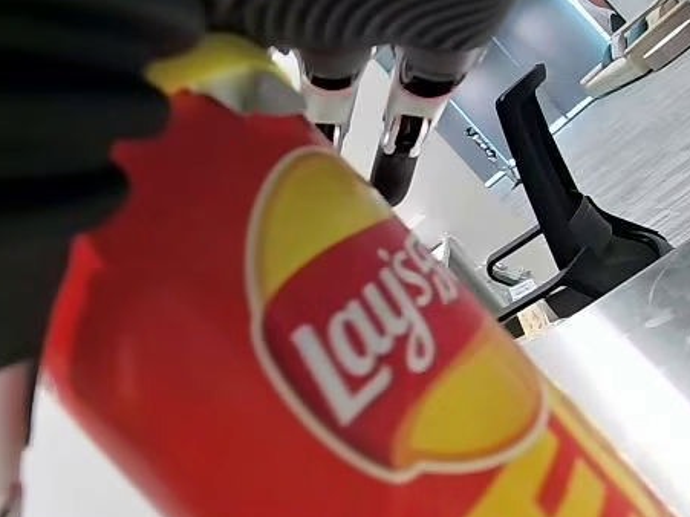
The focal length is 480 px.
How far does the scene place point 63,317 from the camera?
7.1 cm

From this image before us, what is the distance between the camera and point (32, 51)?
0.045 metres

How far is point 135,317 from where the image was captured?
0.070 m

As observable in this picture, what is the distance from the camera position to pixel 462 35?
0.102m

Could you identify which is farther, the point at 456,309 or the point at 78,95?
the point at 456,309

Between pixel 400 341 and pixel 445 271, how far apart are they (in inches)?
0.92

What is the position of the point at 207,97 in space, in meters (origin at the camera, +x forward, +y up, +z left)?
(0.083, 0.028, 0.024)

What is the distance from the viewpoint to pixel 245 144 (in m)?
0.080

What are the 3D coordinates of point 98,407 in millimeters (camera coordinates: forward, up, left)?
(70, -23, 38)

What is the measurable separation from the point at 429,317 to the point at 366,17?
2.07 inches

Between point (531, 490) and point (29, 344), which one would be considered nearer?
point (29, 344)

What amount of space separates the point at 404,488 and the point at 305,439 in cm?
1.7

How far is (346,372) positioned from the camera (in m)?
0.073

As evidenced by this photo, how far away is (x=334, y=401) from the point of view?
7.1 cm

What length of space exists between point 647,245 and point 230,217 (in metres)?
1.134

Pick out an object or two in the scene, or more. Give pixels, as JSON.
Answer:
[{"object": "red can", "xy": [397, 467]}]

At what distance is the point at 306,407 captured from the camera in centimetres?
7.0

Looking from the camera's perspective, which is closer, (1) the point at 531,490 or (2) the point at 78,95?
(2) the point at 78,95
